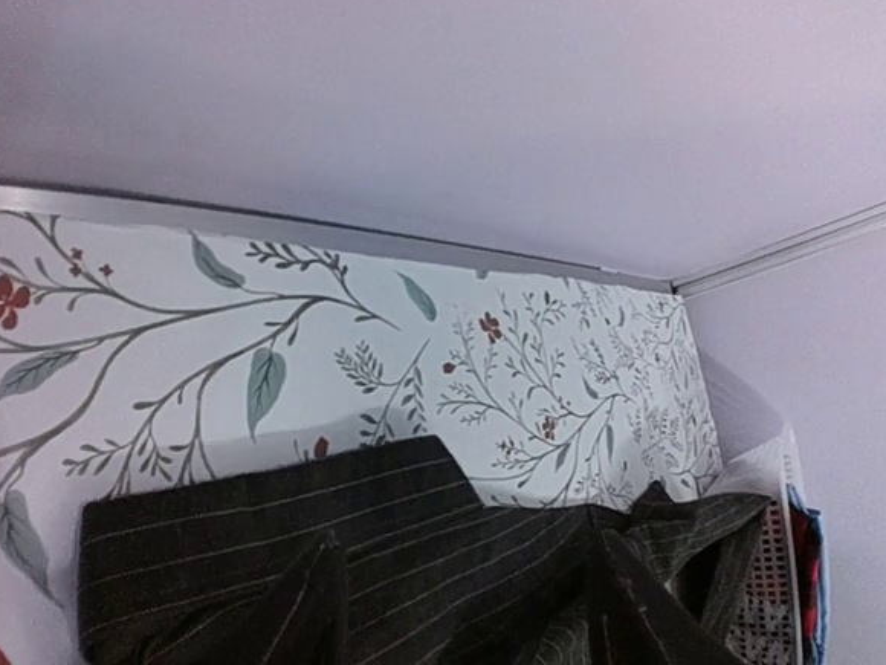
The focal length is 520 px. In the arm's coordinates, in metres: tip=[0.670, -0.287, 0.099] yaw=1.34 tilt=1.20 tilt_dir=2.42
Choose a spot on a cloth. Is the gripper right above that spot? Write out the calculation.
Cloth: at (359, 557)
Where the gripper would land: (253, 543)
Offset right in the image: about 0.043 m
Offset up in the image: about 0.000 m
Image right, in the arm's axes = (cos(yaw), sin(yaw)) = (cos(1.34), sin(1.34)) = (0.229, 0.973)
Image up, in the arm's axes = (-sin(yaw), cos(yaw)) = (-0.973, 0.229)
Move = offset right * image right + offset up * image up = 0.043 * (0.229, 0.973) + 0.000 * (-0.973, 0.229) = (0.010, 0.042) m
New position = tip + move = (0.670, -0.287) + (0.010, 0.042) = (0.680, -0.245) m
Length of the move = sqrt(0.010^2 + 0.042^2) = 0.043 m
Lined up (within 0.02 m)? 0.043 >= 0.02, so no
